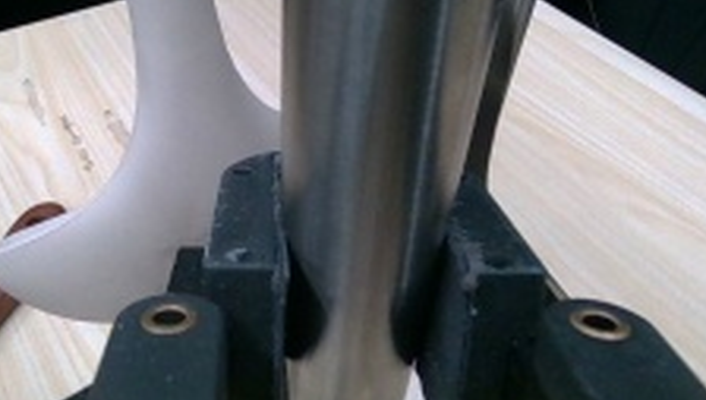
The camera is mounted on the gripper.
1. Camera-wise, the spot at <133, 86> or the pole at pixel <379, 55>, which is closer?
pole at pixel <379, 55>
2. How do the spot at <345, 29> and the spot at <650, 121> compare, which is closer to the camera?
spot at <345, 29>
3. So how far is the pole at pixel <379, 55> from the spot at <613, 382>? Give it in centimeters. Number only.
3.5
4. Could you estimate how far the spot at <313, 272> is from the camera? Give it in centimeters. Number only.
7.8
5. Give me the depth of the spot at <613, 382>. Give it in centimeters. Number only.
6.4
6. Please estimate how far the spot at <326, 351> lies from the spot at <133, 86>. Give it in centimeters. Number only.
34.9
